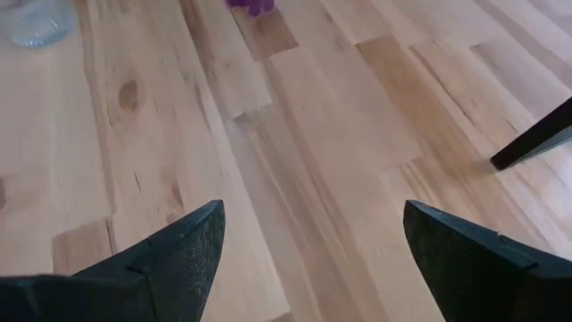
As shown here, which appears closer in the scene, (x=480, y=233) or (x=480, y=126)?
(x=480, y=233)

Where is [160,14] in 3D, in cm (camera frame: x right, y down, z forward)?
(-12.9, -14.5, 28.5)

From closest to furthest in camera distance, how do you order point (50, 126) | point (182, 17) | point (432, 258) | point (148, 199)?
point (432, 258), point (148, 199), point (50, 126), point (182, 17)

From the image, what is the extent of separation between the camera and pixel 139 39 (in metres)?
0.27

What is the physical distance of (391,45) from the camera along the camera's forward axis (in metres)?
0.26

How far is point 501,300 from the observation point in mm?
64

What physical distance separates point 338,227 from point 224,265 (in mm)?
76

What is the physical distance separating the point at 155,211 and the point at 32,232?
0.08 meters

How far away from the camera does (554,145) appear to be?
0.620 ft

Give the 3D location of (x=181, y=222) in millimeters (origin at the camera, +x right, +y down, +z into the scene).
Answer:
(-32, 18, 85)

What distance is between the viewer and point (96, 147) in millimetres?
221

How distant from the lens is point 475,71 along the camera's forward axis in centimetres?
24.1

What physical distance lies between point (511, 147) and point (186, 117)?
9.17 inches

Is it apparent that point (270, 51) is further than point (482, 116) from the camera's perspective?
Yes

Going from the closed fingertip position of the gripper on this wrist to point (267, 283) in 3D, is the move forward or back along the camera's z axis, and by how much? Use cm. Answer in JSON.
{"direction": "forward", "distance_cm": 6.6}

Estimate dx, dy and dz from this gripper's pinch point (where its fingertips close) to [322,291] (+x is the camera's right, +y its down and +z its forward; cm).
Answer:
(0.8, 5.9, 6.3)

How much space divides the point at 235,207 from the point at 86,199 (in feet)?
0.35

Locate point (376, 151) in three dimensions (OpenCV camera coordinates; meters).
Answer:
(0.063, -0.007, 0.211)

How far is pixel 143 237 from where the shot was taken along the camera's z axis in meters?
0.19

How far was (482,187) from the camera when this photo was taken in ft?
0.65

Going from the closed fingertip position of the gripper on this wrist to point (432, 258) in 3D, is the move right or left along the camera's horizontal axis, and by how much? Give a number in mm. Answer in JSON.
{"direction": "right", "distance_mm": 33}

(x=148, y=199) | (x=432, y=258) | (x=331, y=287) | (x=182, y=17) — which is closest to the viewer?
(x=432, y=258)

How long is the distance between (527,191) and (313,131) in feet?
0.50

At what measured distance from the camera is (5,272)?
0.18 m

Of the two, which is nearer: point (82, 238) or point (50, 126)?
point (82, 238)

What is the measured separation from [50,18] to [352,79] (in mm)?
282

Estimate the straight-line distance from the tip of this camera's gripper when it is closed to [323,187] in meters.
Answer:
0.09
